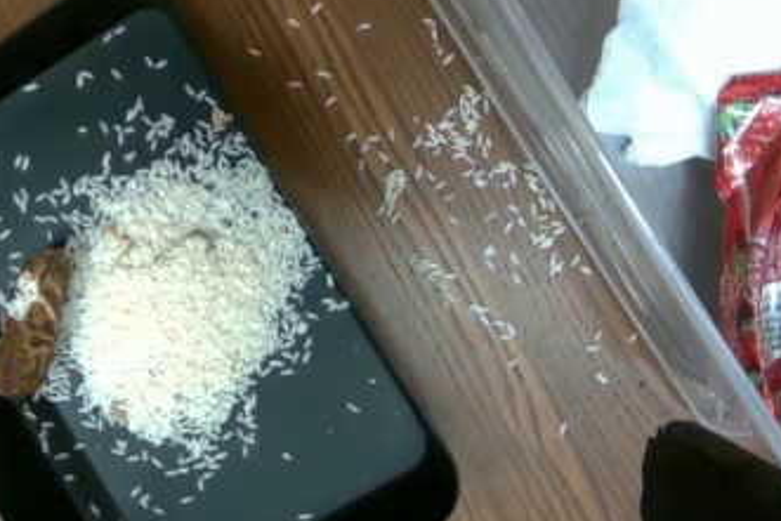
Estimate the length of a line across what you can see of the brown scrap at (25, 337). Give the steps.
Actual size ≈ 7.1 cm
Opposite edges: (3, 394), (61, 247)
Apparent size = √((61 - 3)² + (394 - 247)²) = 158 px
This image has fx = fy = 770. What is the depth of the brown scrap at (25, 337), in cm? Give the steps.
Depth = focal length × actual size / apparent size = 770 × 7.1 / 158 = 34.6 cm
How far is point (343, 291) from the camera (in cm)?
35.3
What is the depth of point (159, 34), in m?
0.353
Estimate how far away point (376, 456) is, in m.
0.359
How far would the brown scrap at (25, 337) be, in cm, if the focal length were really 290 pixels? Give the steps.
Depth = focal length × actual size / apparent size = 290 × 7.1 / 158 = 13.0 cm
